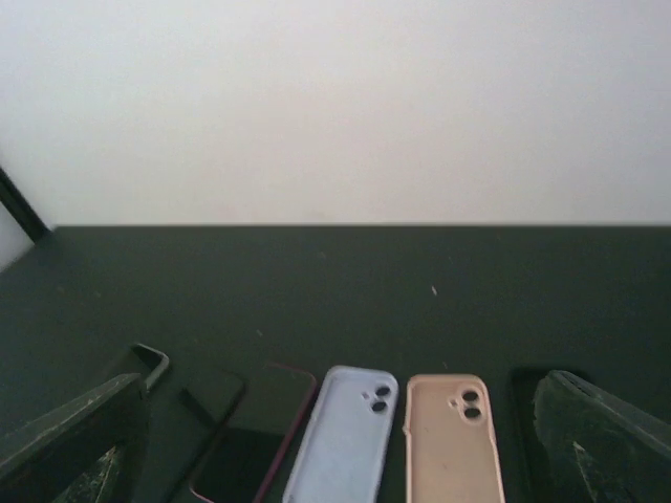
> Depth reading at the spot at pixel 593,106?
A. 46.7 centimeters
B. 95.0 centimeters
A.
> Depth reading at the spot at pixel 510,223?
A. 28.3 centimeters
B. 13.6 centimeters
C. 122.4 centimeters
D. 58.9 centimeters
D.
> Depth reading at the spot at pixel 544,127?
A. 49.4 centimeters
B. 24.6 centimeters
A.
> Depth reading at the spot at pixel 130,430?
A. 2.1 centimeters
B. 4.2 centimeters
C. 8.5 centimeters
C.
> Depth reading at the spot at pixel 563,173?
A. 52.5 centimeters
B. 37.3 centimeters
A.
